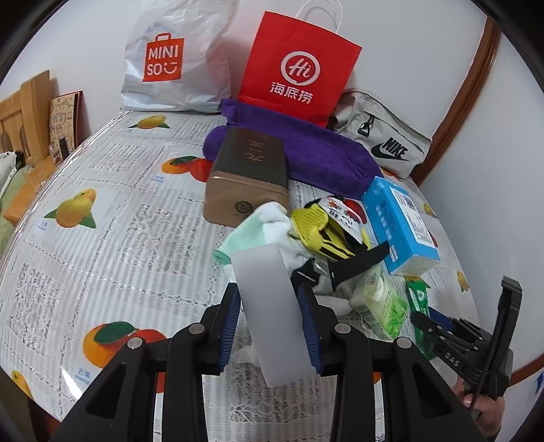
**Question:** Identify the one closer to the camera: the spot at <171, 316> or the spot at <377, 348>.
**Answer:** spot at <377, 348>

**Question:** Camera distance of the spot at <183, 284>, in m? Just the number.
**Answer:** 0.170

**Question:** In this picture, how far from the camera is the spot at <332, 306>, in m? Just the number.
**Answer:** 0.191

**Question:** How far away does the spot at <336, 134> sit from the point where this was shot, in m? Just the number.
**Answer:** 0.453

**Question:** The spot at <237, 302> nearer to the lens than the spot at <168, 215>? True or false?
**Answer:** true

